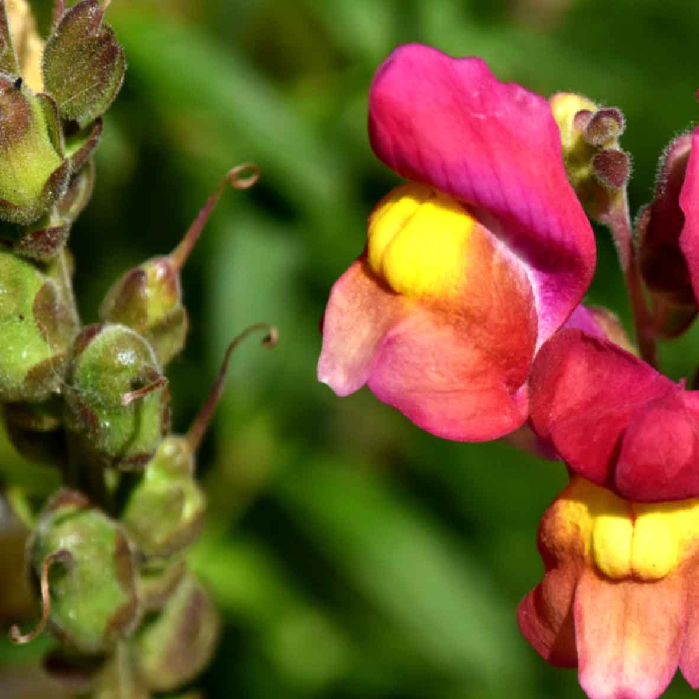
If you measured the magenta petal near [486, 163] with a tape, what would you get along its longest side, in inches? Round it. 1 inch
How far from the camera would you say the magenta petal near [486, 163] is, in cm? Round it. 19 centimeters
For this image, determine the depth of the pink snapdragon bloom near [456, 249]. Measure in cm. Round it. 20 centimeters
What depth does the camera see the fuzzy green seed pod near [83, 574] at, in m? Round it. 0.20 meters
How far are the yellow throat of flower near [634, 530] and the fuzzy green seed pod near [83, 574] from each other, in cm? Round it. 5 centimeters
